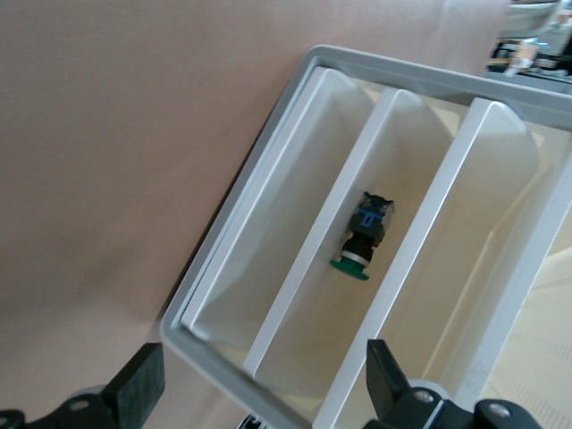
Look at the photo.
Q: camera to the spot at pixel 113,202 distance pls
A: 208mm
Q: Please report the distance between the lens and the green-capped button.
A: 324mm
Q: Using depth, how far is the spot at pixel 424,397 from the spot at pixel 21,238?
A: 193mm
